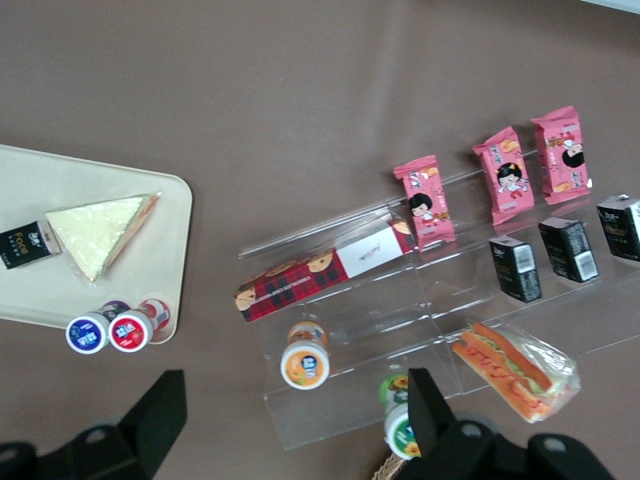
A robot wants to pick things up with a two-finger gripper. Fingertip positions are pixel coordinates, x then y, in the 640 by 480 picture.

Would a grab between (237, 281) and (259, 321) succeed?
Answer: No

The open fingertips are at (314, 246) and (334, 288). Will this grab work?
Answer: Yes

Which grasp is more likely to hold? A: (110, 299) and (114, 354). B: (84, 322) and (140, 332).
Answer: A

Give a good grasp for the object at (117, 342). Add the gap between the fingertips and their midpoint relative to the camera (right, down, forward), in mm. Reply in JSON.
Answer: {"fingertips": [[111, 297], [121, 353]], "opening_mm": 84, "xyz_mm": [-299, 123, 550]}

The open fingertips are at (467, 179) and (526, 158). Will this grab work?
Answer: Yes

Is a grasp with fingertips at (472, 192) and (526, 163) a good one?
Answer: Yes

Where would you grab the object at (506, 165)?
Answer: [[467, 182], [527, 159]]

